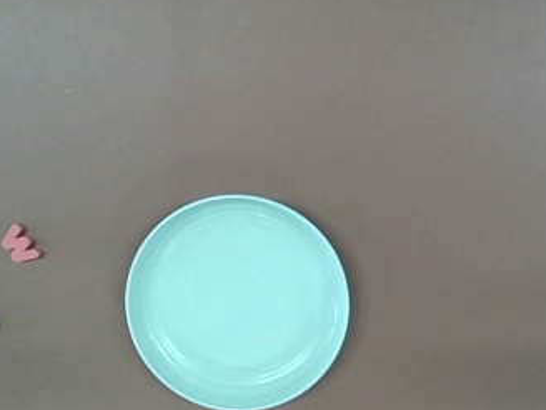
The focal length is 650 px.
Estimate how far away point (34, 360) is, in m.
0.608
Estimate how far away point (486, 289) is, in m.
0.588
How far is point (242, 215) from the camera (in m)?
0.574
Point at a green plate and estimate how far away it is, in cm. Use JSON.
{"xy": [237, 304], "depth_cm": 59.1}
